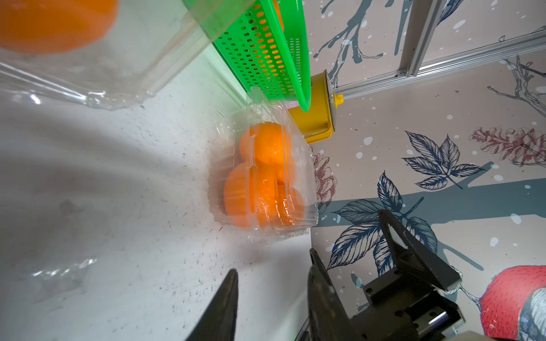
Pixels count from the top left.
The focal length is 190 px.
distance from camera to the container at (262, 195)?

0.208m.

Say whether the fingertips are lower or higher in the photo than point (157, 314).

Higher.

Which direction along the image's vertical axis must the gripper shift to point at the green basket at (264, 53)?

Up.

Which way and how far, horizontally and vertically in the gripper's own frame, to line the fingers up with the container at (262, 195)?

0.010m to the left; 0.032m down.

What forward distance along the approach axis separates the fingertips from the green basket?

0.207m.

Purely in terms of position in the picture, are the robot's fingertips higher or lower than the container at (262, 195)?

Lower.

